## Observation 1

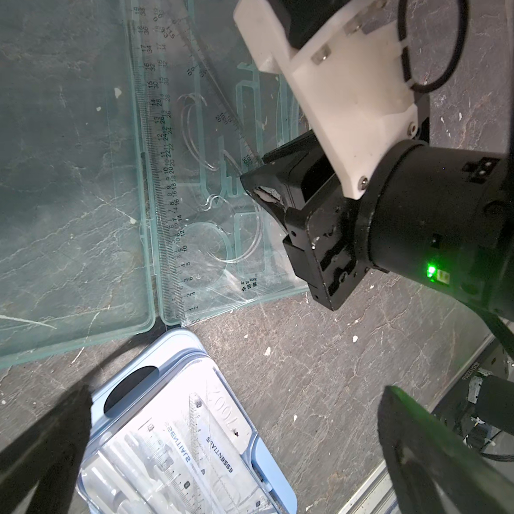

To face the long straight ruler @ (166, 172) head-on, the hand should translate 48mm left and 36mm up.
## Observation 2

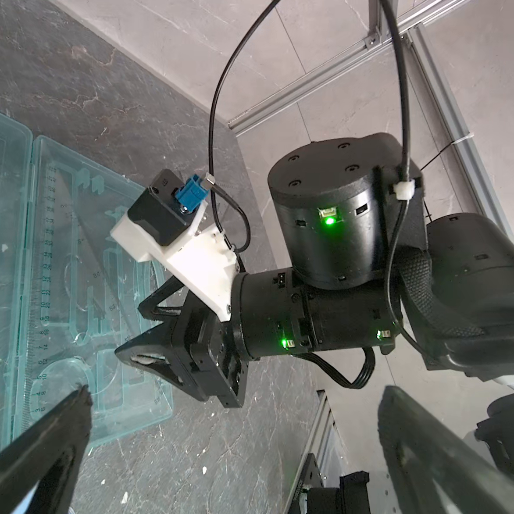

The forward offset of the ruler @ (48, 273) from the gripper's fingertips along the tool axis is 151mm.
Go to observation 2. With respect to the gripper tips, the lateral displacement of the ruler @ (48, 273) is 159mm left.
